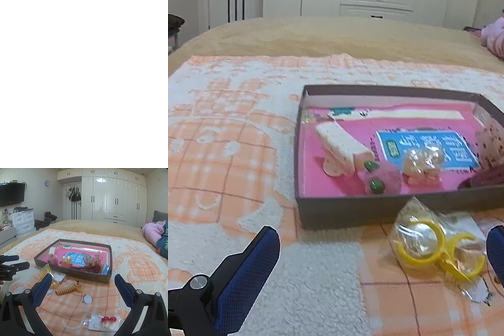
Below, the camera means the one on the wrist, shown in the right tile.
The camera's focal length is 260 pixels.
**Tell me whether the shallow dark box at pixel (361, 211) is closer to the camera than the orange-and-white blanket at pixel (175, 165). Reply YES or NO.**
YES

**Determine whether the spot at pixel (403, 58) or the spot at pixel (425, 170) is closer to the camera.**
The spot at pixel (425, 170) sits closer.

**How much extra distance from the camera does the spot at pixel (458, 8) have compared with the spot at pixel (421, 154)?**
Roughly 195.5 cm.

**Which one's nearer, the spot at pixel (365, 203) or the spot at pixel (245, 297)?**
I'd say the spot at pixel (245, 297).

